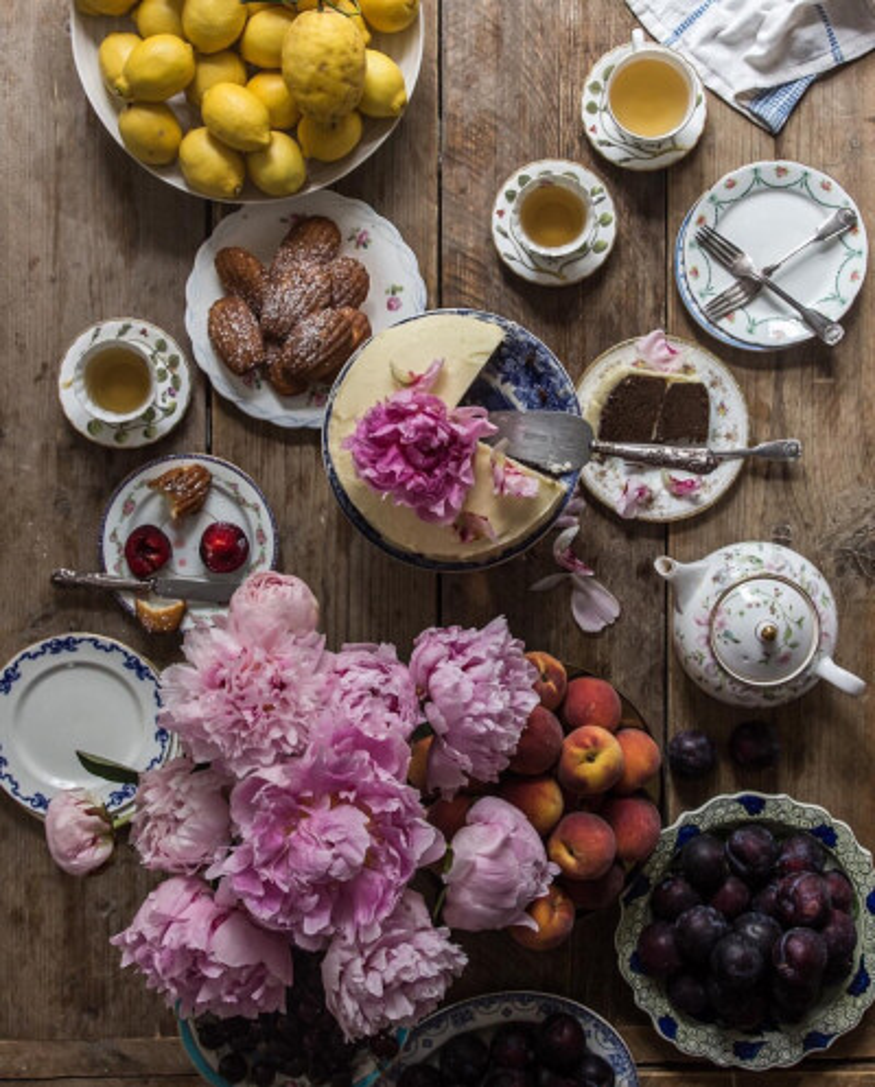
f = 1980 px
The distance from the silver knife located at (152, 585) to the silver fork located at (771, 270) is 0.68 metres.
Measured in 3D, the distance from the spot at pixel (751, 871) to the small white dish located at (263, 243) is 0.77 metres.
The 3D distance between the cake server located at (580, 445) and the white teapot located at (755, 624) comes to 0.23 metres.
